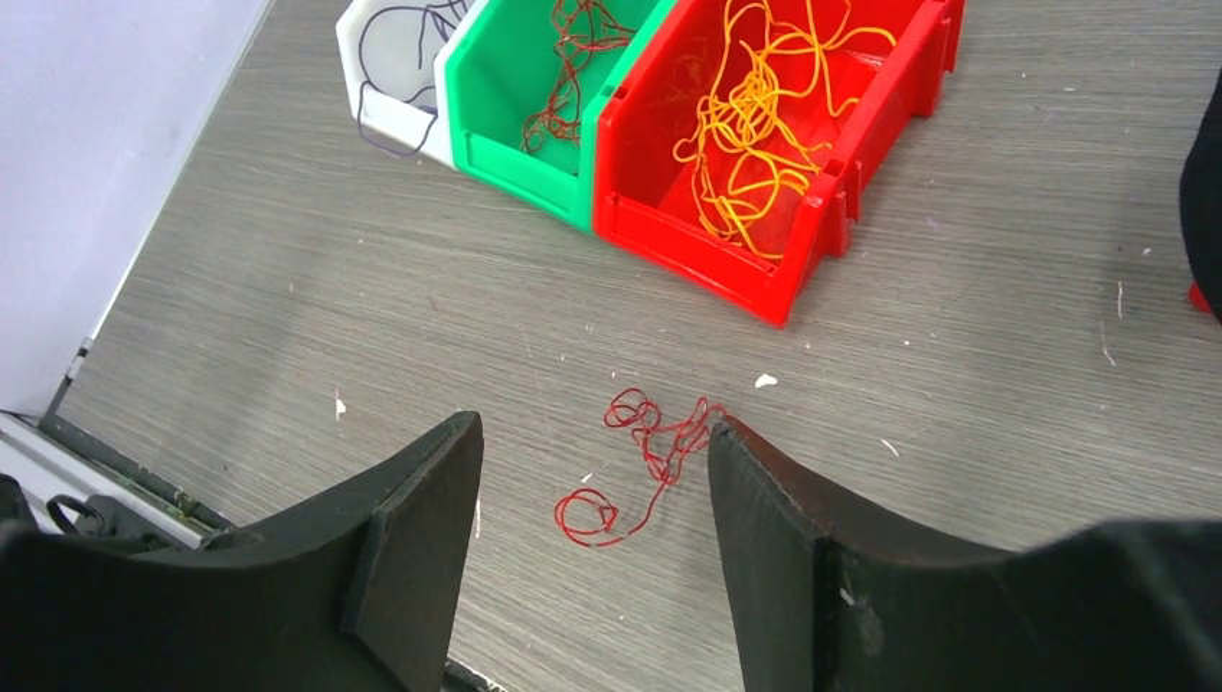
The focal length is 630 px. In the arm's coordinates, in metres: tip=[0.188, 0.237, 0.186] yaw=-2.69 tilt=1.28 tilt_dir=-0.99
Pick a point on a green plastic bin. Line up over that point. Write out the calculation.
Green plastic bin: pixel (502, 65)
Where the gripper would land: (742, 516)
Gap right in the picture ≈ -0.112 m
Gap up in the picture ≈ 0.270 m
Picture right, in the arm's axes = (cos(yaw), sin(yaw)) = (cos(-2.69), sin(-2.69)) = (-0.900, -0.436)
Picture up, in the arm's axes = (-sin(yaw), cos(yaw)) = (0.436, -0.900)
Move = gap right * picture right + gap up * picture up = -0.112 * (-0.900, -0.436) + 0.270 * (0.436, -0.900) = (0.219, -0.194) m
New position = tip + move = (0.188, 0.237) + (0.219, -0.194) = (0.407, 0.043) m
Length of the move = sqrt(0.219^2 + (-0.194)^2) = 0.293 m
Already lined up (within 0.02 m)? 0.293 >= 0.02, so no
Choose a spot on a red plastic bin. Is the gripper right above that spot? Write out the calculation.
Red plastic bin: pixel (647, 222)
Where the gripper would land: (742, 516)
Gap right in the picture ≈ -0.026 m
Gap up in the picture ≈ 0.141 m
Picture right, in the arm's axes = (cos(yaw), sin(yaw)) = (cos(-2.69), sin(-2.69)) = (-0.900, -0.436)
Picture up, in the arm's axes = (-sin(yaw), cos(yaw)) = (0.436, -0.900)
Move = gap right * picture right + gap up * picture up = -0.026 * (-0.900, -0.436) + 0.141 * (0.436, -0.900) = (0.085, -0.116) m
New position = tip + move = (0.188, 0.237) + (0.085, -0.116) = (0.273, 0.121) m
Length of the move = sqrt(0.085^2 + (-0.116)^2) = 0.144 m
Lined up (within 0.02 m)? 0.144 >= 0.02, so no
